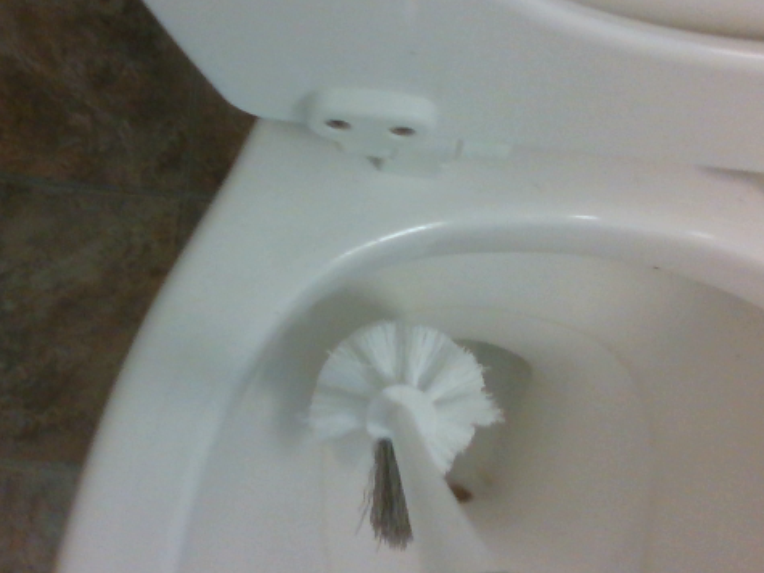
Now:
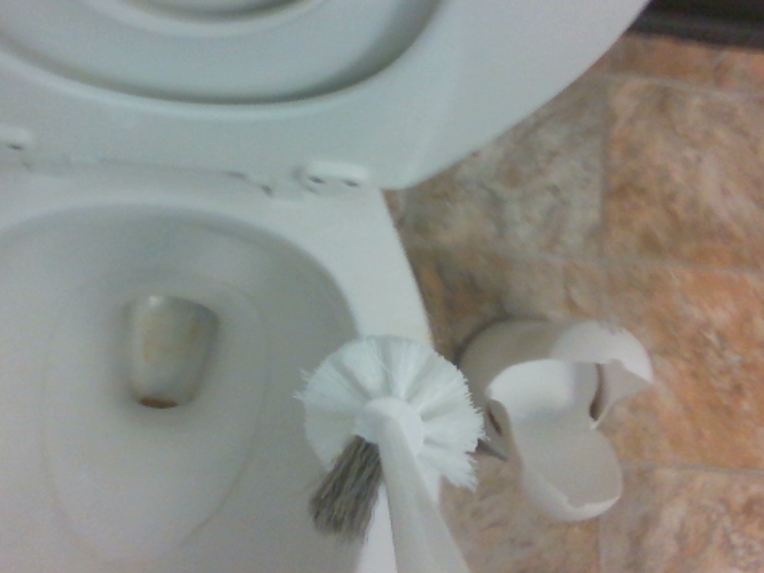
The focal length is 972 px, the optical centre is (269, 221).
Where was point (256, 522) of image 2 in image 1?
out of view
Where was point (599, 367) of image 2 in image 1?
out of view
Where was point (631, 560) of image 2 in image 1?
out of view
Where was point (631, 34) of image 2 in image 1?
out of view
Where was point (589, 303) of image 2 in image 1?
out of view
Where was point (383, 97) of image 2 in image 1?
out of view
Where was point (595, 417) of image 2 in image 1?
out of view
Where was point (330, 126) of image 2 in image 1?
out of view
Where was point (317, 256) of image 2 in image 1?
out of view
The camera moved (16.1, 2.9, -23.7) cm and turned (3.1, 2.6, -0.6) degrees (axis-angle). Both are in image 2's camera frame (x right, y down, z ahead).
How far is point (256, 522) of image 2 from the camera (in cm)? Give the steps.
In image 1: out of view, so can't triangulate
Depth by eye ~ 67.1 cm
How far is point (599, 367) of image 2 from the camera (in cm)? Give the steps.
In image 1: out of view, so can't triangulate
Depth by eye ~ 87.5 cm
